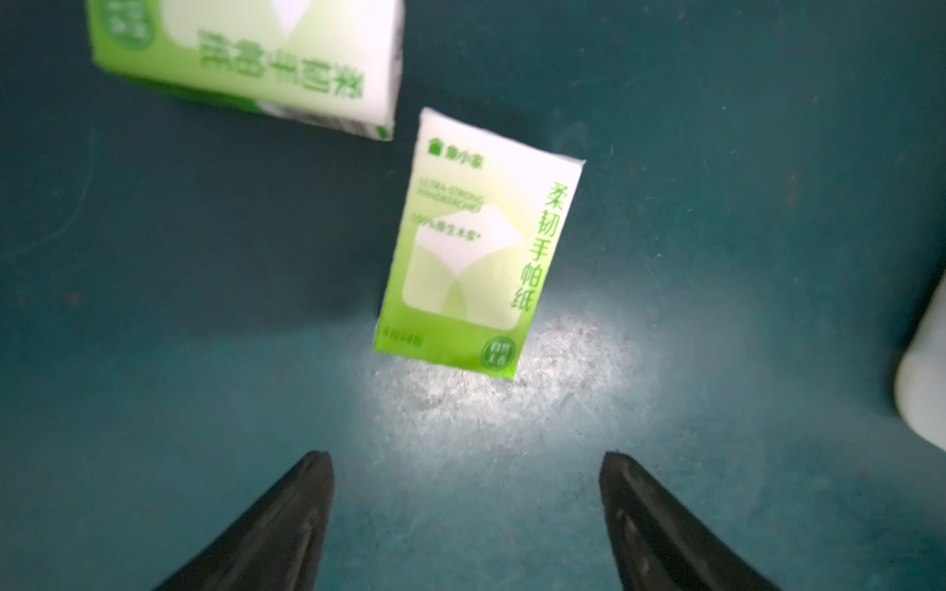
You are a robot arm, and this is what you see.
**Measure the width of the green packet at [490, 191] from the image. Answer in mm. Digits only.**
48

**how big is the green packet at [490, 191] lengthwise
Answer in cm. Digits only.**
6.9

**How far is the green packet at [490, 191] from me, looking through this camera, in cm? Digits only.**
9.9

